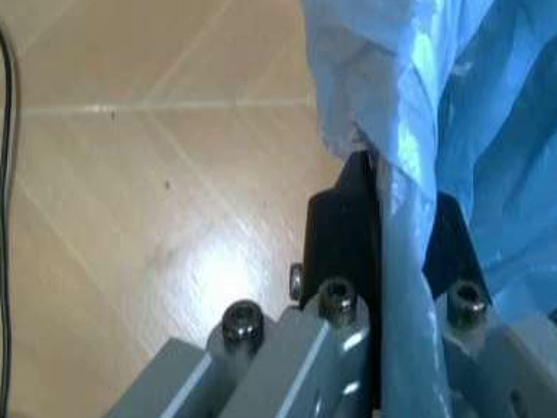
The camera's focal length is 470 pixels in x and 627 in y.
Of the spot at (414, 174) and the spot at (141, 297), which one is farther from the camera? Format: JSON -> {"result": "spot at (141, 297)"}
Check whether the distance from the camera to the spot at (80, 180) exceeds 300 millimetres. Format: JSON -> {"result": true}
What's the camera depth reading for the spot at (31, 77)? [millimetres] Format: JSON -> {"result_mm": 589}
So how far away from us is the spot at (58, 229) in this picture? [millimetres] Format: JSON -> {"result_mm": 560}
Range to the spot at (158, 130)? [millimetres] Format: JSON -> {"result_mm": 574}
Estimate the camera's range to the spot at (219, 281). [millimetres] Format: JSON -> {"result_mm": 545}
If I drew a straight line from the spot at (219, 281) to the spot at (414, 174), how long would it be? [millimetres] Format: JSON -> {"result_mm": 459}
